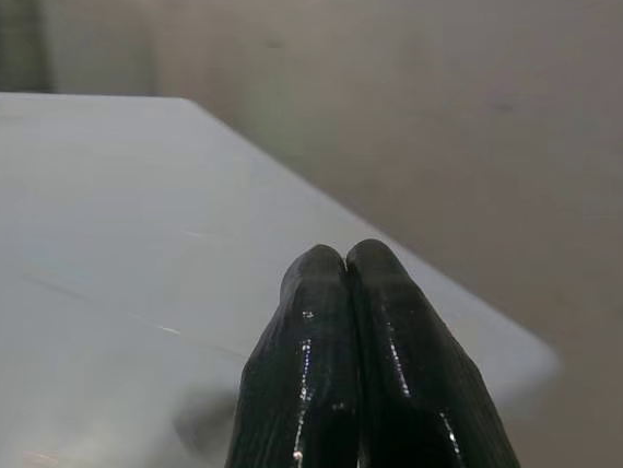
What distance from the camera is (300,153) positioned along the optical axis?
896 millimetres

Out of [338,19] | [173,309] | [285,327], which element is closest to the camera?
[285,327]

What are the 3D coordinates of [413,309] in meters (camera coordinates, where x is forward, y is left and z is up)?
(0.069, -0.016, -0.012)

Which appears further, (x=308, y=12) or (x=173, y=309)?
(x=308, y=12)

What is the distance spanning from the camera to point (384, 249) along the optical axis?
91 millimetres

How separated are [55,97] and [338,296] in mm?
971

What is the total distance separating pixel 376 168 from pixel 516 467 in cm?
75.9

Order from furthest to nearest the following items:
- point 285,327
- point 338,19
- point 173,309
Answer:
point 338,19 → point 173,309 → point 285,327

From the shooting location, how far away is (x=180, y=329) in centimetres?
25.6

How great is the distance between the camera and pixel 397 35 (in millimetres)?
755

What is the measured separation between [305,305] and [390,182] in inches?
29.16

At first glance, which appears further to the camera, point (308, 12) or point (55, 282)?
point (308, 12)

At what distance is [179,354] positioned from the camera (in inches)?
9.41

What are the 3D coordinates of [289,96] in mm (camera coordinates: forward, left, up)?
(900, 45, 277)

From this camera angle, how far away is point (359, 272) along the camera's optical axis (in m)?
0.08

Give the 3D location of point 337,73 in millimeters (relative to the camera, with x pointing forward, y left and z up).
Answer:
(807, -46, 289)

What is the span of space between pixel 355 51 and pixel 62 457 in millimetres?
754

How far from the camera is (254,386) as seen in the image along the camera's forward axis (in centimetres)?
6.1

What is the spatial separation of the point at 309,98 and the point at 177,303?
0.66m

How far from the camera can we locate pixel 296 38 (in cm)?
86.1

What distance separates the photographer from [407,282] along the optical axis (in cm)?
7.6

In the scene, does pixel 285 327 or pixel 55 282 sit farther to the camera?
pixel 55 282

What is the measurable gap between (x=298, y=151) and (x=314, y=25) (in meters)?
0.23
